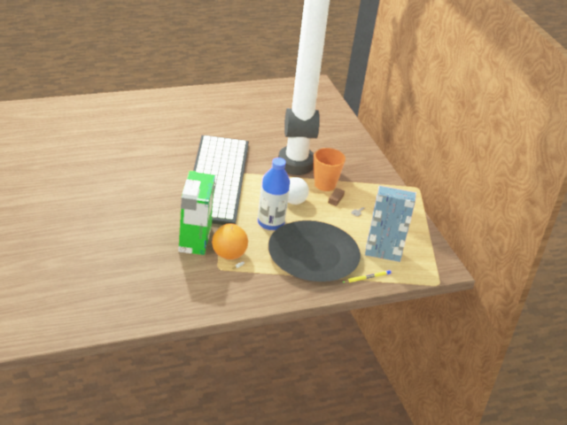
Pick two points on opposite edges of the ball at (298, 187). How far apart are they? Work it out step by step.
Actual size ≈ 6.4 cm
Opposite edges: (297, 204), (300, 178)
Size in pixels = √((300 − 297)² + (204 − 178)²) = 26 px
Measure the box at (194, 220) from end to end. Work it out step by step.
Actual size ≈ 18.9 cm
Opposite edges: (192, 253), (199, 171)
Size in pixels = √((199 − 192)² + (253 − 171)²) = 82 px
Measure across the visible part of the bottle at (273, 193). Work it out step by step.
Actual size ≈ 6.7 cm
Opposite edges: (260, 192), (288, 196)
Size in pixels = √((288 − 260)² + (196 − 192)²) = 28 px
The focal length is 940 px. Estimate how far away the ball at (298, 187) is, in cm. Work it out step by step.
Depth = focal length × actual size ÷ size in pixels = 940 × 6.4 ÷ 26 = 231.4 cm
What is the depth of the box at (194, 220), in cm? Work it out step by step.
Depth = focal length × actual size ÷ size in pixels = 940 × 18.9 ÷ 82 = 216.7 cm
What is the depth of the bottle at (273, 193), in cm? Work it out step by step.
Depth = focal length × actual size ÷ size in pixels = 940 × 6.7 ÷ 28 = 224.9 cm
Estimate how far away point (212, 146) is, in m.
2.494
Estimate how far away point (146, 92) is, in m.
2.704
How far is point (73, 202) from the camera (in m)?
2.275
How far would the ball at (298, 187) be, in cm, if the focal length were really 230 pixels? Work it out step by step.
Depth = focal length × actual size ÷ size in pixels = 230 × 6.4 ÷ 26 = 56.6 cm
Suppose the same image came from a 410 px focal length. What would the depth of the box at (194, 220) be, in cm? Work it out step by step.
Depth = focal length × actual size ÷ size in pixels = 410 × 18.9 ÷ 82 = 94.5 cm
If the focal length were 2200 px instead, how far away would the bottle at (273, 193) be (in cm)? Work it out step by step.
Depth = focal length × actual size ÷ size in pixels = 2200 × 6.7 ÷ 28 = 526.4 cm
